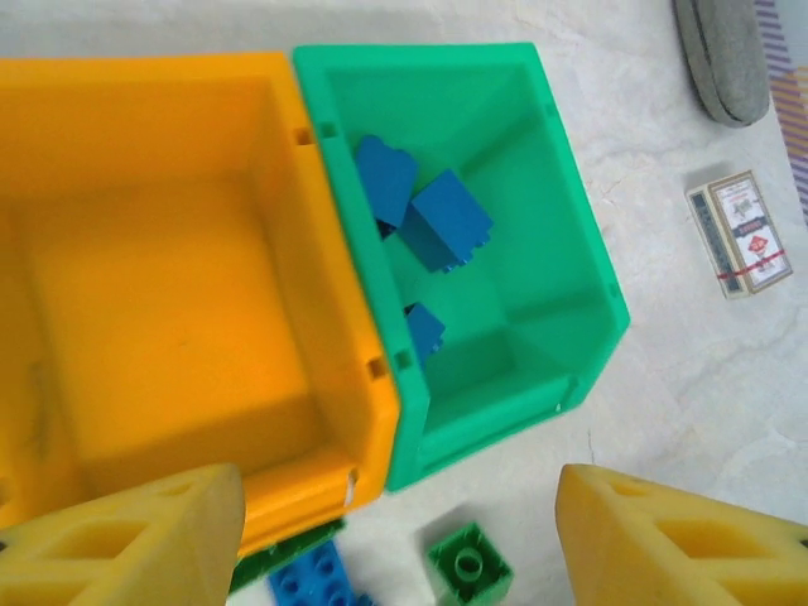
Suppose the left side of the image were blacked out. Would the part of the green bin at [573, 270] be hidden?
No
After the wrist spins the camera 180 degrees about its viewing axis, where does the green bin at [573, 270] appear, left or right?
Left
